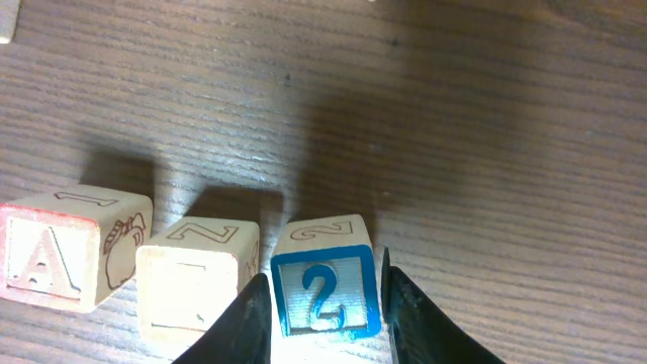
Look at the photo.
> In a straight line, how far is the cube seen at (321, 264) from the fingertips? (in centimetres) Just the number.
1.1
